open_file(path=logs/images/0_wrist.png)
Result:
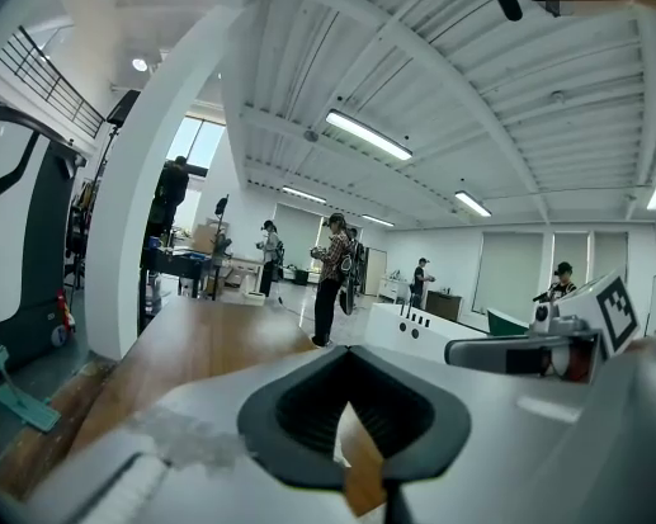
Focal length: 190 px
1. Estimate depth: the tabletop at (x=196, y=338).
0.55 metres
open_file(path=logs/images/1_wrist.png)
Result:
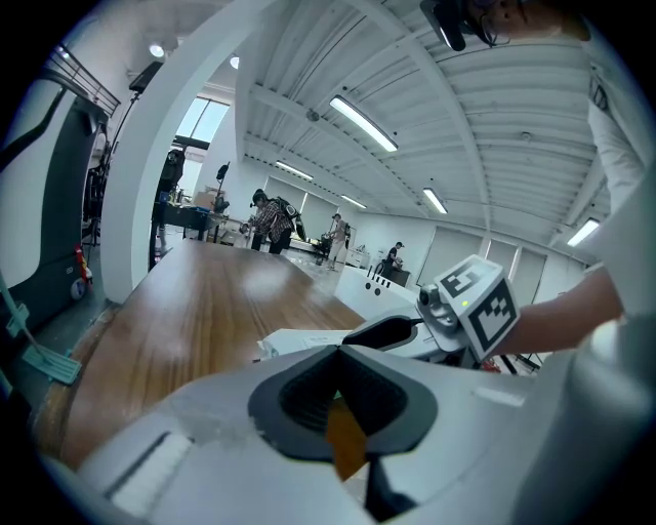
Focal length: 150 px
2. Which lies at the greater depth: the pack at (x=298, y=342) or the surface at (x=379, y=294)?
The surface at (x=379, y=294)
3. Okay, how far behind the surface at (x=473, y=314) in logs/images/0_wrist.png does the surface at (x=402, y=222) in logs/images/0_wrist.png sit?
1.22 metres
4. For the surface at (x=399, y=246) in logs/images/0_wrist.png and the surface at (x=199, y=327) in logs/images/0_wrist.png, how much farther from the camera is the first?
4.71 metres
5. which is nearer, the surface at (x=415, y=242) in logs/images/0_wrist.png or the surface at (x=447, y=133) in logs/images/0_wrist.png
The surface at (x=447, y=133) in logs/images/0_wrist.png
